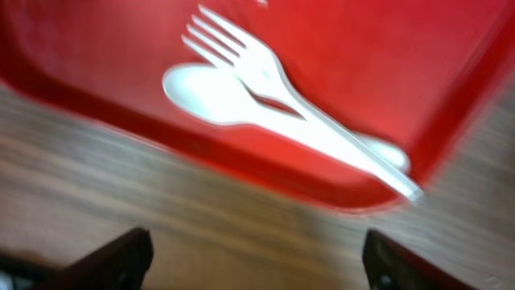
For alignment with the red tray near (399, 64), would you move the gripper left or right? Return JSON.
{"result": "right"}
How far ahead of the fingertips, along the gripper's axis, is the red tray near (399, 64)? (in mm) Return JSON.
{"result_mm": 85}
